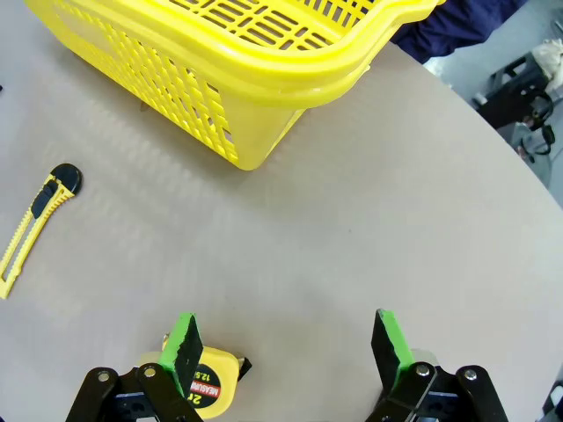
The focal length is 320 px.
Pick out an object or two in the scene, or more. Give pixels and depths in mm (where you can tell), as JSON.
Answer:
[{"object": "basket", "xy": [221, 61]}, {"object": "knife", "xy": [35, 224], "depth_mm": 254}, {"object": "tape measure", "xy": [206, 373], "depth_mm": 204}]

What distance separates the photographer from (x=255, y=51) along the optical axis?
0.356ft

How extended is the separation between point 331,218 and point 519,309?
20.8 centimetres

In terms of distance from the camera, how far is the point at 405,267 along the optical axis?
0.809 feet

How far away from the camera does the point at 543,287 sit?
9.30 inches

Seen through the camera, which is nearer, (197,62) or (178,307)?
(197,62)

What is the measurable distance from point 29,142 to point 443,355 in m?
0.47

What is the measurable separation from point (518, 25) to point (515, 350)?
7.860 feet

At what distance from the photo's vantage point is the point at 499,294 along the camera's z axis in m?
0.24

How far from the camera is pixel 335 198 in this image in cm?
25.8

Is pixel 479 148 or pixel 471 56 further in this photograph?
pixel 471 56

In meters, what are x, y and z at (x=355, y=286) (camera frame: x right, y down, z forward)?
(0.065, 0.052, 0.246)

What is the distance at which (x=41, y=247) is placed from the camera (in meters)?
0.26

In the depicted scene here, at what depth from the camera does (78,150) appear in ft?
0.90

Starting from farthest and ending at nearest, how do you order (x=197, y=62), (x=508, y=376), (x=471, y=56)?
(x=471, y=56) > (x=508, y=376) > (x=197, y=62)

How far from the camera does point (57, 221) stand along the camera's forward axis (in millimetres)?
262

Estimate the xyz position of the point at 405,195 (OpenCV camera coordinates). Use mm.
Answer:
(111, -21, 256)

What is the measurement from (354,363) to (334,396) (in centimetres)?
3.3
